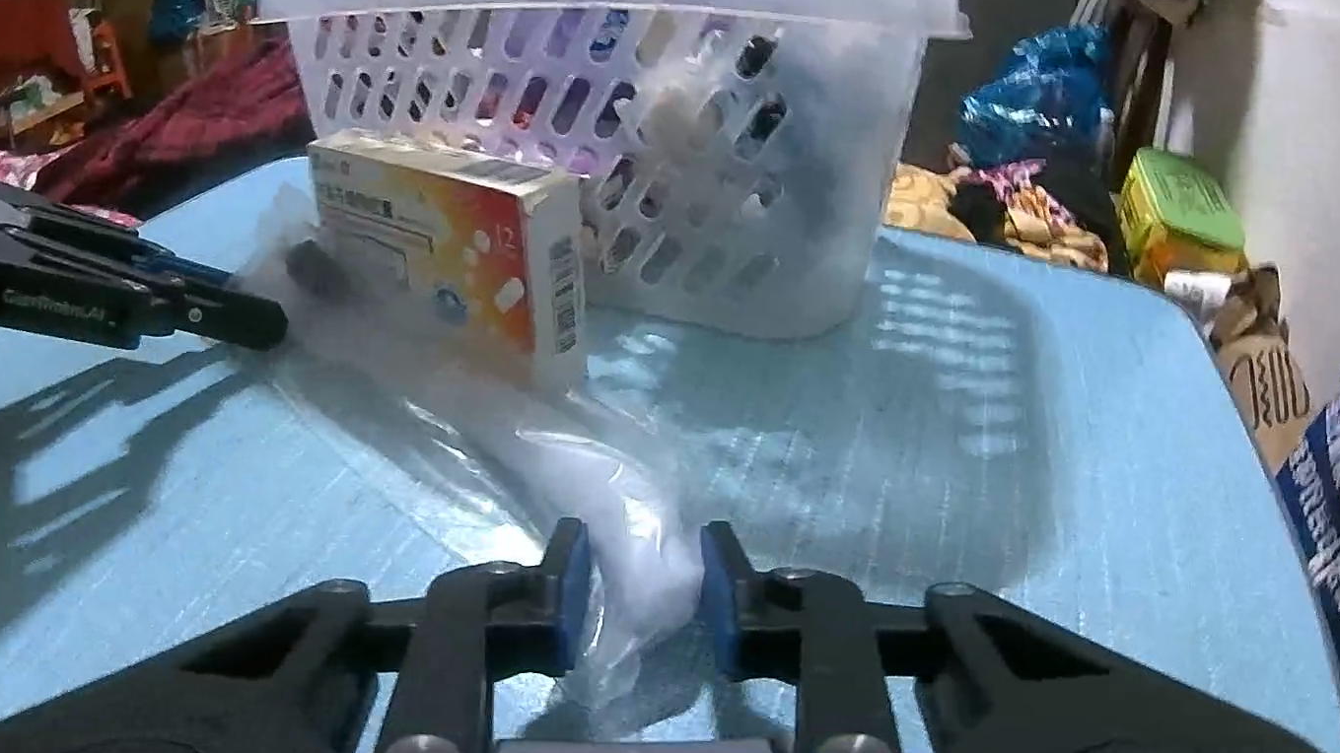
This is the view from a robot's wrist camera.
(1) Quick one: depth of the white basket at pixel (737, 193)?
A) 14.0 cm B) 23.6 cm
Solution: B
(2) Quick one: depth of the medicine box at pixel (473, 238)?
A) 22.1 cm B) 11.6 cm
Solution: A
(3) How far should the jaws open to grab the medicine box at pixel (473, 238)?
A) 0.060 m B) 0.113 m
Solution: A
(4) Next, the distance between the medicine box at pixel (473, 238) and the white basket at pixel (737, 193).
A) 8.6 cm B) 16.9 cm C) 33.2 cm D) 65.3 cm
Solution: A
